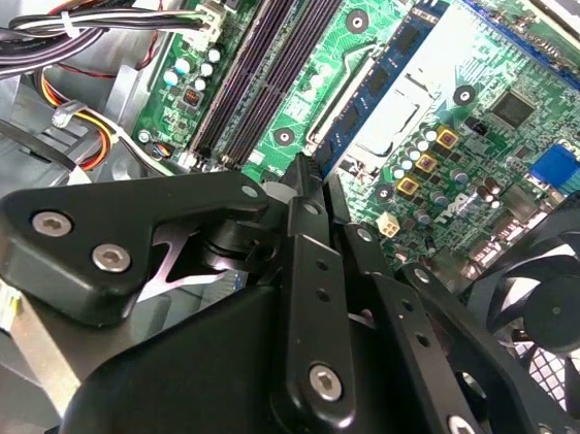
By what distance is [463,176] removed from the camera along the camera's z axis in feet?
0.824

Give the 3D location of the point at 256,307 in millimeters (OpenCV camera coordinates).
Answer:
(-7, 18, 82)

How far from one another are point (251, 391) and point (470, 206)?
0.244 m

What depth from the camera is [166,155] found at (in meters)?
0.251

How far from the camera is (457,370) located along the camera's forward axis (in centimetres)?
10.3

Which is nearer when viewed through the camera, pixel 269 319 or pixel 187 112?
pixel 269 319

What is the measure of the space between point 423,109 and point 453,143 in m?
0.028

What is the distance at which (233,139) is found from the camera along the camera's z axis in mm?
242

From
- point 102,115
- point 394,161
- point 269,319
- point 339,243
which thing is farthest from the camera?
point 394,161

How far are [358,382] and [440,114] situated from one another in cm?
19.9

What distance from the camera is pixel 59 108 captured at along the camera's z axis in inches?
8.14

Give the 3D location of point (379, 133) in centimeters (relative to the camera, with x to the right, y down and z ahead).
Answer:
(5.2, -4.9, 23.8)

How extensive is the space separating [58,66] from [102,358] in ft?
0.753

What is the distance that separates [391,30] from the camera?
0.213 meters

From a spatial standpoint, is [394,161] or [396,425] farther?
[394,161]

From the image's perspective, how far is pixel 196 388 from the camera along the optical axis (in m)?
0.061

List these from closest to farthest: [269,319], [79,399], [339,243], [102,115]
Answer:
[79,399] < [269,319] < [339,243] < [102,115]

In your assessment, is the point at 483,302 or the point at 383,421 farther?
the point at 483,302

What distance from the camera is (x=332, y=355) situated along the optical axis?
0.070 m

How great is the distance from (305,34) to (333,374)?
189 mm

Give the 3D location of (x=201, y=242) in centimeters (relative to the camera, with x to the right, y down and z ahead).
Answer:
(-2.3, 0.7, 10.8)

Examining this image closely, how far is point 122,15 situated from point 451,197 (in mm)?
215

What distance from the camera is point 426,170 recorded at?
0.249 m
